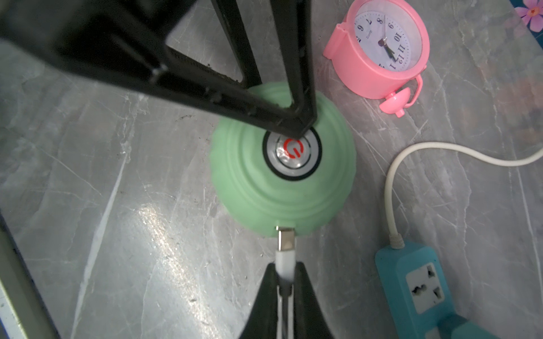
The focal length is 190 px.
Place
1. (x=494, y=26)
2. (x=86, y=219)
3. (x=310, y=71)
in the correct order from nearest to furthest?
(x=310, y=71), (x=86, y=219), (x=494, y=26)

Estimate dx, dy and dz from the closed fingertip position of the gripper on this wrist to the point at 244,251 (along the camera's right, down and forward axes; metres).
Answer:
(-0.035, 0.027, 0.088)

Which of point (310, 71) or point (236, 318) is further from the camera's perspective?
point (236, 318)

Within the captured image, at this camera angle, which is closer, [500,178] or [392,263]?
[392,263]

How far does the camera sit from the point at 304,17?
0.202 feet

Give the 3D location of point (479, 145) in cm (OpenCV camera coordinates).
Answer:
(27.0, -2.4, 25.7)

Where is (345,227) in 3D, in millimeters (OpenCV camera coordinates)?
(70, 63, 205)

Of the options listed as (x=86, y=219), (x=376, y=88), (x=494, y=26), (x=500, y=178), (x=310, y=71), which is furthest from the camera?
(x=494, y=26)

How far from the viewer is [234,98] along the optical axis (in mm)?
68

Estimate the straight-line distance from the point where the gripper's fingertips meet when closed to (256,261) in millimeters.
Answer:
99

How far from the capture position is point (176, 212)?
0.18 metres

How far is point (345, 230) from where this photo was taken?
8.05 inches

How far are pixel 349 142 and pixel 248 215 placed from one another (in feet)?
0.21

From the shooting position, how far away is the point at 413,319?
16.8 cm

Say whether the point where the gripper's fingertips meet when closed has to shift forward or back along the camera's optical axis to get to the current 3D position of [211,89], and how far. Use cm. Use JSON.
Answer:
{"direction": "back", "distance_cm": 3.5}

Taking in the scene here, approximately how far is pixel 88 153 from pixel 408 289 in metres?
0.31

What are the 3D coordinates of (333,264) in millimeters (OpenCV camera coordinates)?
(54, 96, 196)

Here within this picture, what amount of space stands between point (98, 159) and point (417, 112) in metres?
0.36

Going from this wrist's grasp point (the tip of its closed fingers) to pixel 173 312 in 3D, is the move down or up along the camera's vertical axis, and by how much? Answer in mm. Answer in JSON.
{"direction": "down", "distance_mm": 69}

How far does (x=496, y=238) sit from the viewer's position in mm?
238

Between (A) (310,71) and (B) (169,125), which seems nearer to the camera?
(A) (310,71)

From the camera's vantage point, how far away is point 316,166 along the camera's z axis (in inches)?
3.63

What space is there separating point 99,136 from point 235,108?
0.609 ft

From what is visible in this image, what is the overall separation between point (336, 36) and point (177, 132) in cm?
18.8

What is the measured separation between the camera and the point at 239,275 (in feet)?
0.59

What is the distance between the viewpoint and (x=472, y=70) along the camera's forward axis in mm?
279

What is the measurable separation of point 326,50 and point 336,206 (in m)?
0.19
